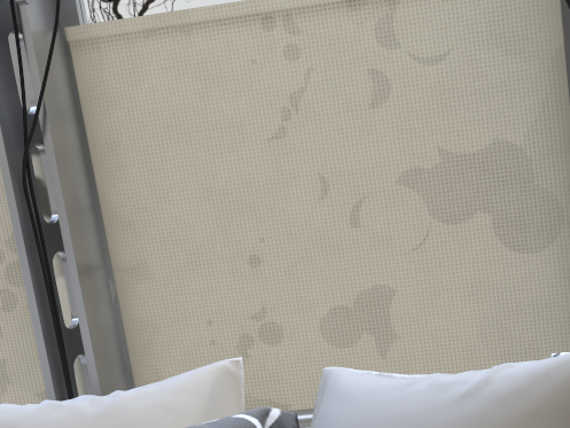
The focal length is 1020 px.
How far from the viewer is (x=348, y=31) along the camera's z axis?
2659 millimetres

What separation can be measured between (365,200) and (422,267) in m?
0.24

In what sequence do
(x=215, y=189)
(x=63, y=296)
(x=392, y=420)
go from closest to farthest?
(x=392, y=420) < (x=215, y=189) < (x=63, y=296)

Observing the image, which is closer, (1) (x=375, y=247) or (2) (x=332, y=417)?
(2) (x=332, y=417)

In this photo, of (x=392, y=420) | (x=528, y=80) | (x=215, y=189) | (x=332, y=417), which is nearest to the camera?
(x=392, y=420)

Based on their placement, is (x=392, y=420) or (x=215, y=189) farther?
(x=215, y=189)

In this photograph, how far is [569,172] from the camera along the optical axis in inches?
102

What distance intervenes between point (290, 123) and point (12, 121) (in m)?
0.71

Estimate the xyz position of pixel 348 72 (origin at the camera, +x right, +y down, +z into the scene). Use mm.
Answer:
(166, -366, 2675)

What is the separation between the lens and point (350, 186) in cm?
272

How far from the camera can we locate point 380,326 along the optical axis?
9.06 feet

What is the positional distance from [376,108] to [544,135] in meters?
0.44

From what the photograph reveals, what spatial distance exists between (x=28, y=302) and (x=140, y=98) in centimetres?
62

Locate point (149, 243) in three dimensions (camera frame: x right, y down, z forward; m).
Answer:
(-0.37, 0.08, 2.86)

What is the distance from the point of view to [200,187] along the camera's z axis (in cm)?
281

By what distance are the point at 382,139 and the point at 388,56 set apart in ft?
0.70

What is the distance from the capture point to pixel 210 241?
9.27 ft

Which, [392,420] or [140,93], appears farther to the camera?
[140,93]

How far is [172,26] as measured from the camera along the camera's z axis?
9.03 ft

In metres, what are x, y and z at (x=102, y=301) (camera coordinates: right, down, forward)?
(-0.51, 0.25, 2.88)

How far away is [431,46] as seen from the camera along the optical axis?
8.60 ft

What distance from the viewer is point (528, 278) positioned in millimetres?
2655

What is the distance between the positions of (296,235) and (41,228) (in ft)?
2.19
